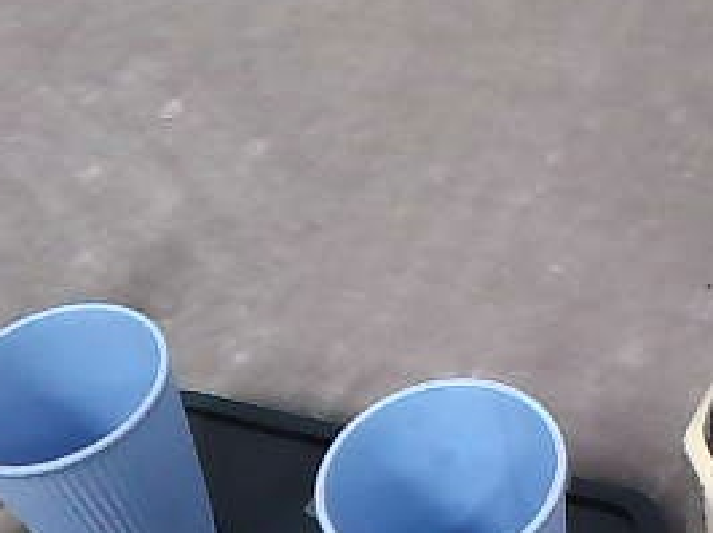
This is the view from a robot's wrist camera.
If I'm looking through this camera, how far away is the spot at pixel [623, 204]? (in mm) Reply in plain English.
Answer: Roughly 632 millimetres from the viewpoint.
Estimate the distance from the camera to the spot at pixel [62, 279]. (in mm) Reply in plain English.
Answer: The spot at pixel [62, 279] sits about 683 millimetres away.
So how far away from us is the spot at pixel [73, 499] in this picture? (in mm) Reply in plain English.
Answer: I'd estimate 444 millimetres.
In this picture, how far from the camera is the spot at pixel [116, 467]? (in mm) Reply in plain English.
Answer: Estimated at 443 millimetres.
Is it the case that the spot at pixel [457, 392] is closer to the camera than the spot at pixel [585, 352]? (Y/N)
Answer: Y
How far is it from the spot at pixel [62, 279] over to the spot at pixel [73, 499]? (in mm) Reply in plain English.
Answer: Around 257 millimetres, point to point.
